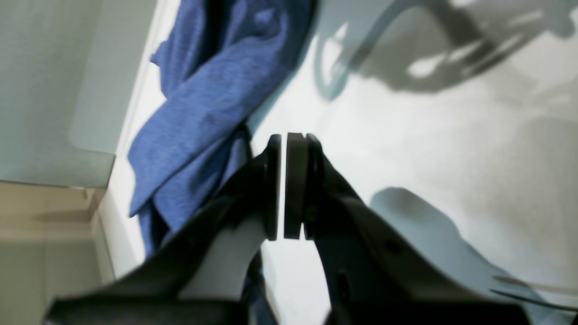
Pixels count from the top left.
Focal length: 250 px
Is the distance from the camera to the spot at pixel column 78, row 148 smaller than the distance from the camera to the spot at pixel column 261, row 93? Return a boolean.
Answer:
False
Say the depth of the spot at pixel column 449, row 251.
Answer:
122mm.
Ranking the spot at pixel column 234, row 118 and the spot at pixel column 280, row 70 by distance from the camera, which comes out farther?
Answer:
The spot at pixel column 234, row 118.
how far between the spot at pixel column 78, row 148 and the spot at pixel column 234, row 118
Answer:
541mm.
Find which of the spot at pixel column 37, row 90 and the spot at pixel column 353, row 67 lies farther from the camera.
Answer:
The spot at pixel column 37, row 90.
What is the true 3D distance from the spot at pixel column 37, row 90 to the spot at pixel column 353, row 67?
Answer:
624mm.
